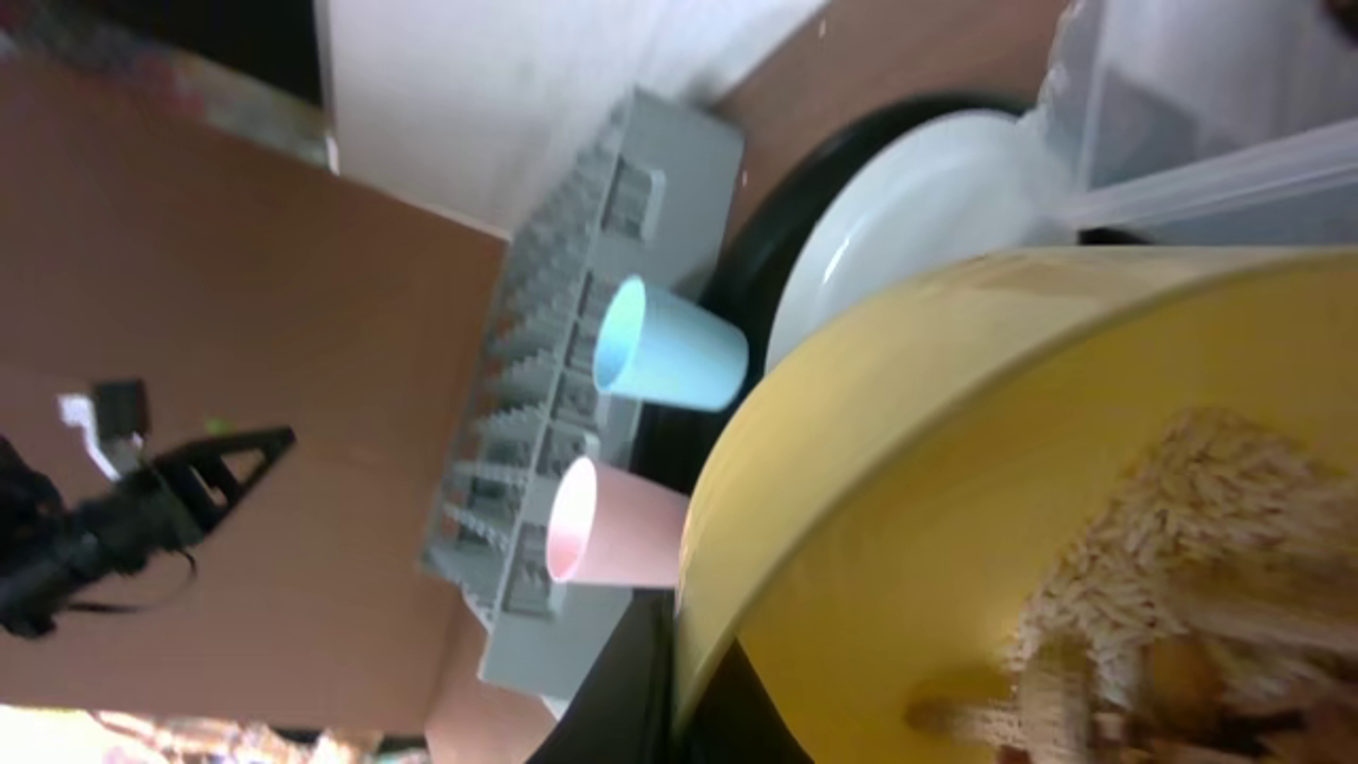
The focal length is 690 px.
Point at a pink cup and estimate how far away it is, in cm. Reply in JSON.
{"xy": [616, 529], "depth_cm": 39.6}
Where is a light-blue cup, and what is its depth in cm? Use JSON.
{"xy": [671, 353], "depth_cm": 41.6}
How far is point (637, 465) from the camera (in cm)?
51.1
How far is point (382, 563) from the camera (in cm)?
105.4
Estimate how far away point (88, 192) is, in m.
0.932
